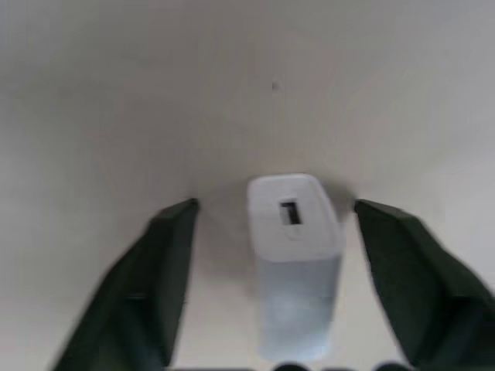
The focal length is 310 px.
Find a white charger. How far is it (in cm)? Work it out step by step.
Position in the image: (295, 246)
Edge pixels: (256, 270), (340, 262)
Span in pixels = √((340 − 256)² + (270 − 262)²) = 84 px
Real span ≈ 2.3 cm
Depth = focal length × real span / span in pixels = 310 × 2.3 / 84 = 8.5 cm
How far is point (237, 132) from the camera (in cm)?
8.6
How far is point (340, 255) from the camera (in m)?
0.08
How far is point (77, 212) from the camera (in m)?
0.10
